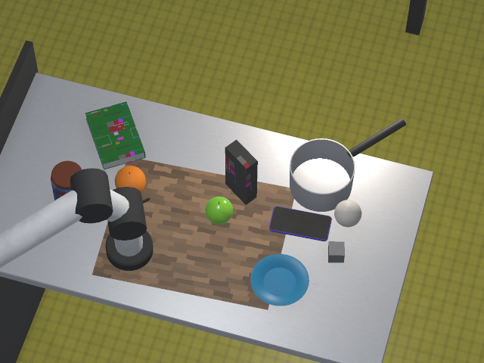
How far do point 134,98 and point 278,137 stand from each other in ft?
1.351

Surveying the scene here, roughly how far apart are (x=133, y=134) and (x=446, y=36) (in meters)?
1.738

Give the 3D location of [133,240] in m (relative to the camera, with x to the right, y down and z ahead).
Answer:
(-0.272, 0.147, 4.003)

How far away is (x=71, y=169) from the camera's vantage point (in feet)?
13.382

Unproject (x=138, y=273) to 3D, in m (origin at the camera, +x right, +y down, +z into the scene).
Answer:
(-0.264, 0.235, 4.084)

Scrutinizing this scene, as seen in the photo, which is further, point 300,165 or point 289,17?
point 289,17

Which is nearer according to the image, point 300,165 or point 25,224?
point 25,224

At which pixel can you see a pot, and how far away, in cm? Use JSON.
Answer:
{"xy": [327, 170], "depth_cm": 423.9}

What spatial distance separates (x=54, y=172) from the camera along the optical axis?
407.5cm

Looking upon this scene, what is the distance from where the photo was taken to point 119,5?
5.687 m

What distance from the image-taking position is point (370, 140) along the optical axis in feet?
13.674

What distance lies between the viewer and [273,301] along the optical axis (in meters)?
4.030

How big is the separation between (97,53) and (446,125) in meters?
1.236

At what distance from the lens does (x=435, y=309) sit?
507.7 cm

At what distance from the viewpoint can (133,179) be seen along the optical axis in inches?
163.09

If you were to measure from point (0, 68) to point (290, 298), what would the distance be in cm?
191.8

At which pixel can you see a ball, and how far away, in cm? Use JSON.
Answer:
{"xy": [348, 213], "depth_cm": 410.1}

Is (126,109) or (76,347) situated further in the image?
(76,347)

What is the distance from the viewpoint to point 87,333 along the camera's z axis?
5.029 m
